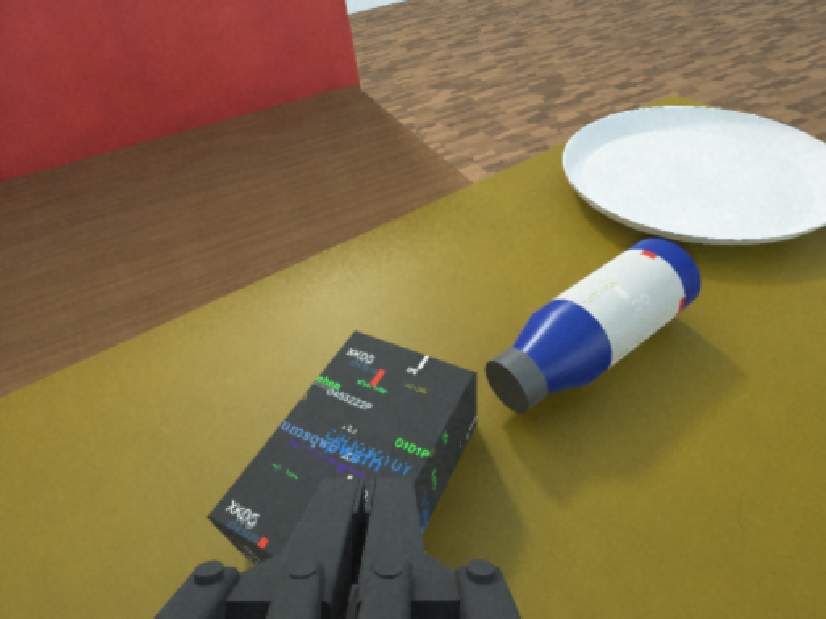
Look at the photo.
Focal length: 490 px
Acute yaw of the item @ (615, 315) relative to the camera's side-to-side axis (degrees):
36°
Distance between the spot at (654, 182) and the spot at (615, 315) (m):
0.20 meters
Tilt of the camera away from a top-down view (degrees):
45°
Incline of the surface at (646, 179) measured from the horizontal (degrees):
0°
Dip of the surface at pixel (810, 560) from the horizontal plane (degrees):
0°
